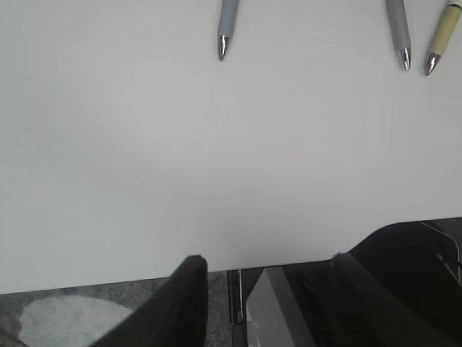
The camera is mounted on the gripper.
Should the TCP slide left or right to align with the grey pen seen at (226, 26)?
Left.
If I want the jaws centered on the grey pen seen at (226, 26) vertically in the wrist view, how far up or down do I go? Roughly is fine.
Up 3 inches.
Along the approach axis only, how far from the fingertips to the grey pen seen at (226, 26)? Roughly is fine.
8 inches.
